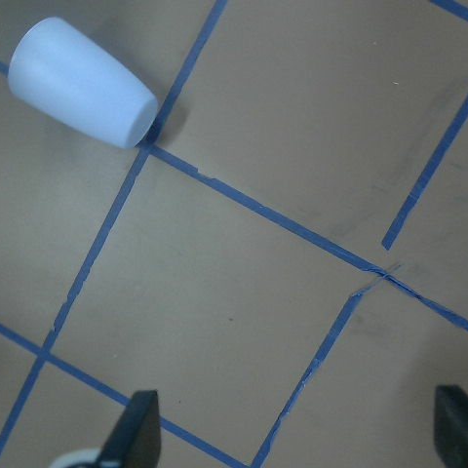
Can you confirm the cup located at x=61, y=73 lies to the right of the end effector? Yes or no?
no
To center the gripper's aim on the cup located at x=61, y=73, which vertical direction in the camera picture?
up
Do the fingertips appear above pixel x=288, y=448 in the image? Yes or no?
yes
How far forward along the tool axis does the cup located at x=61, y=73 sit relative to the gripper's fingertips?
roughly 219 millimetres
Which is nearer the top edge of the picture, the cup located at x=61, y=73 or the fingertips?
the cup located at x=61, y=73
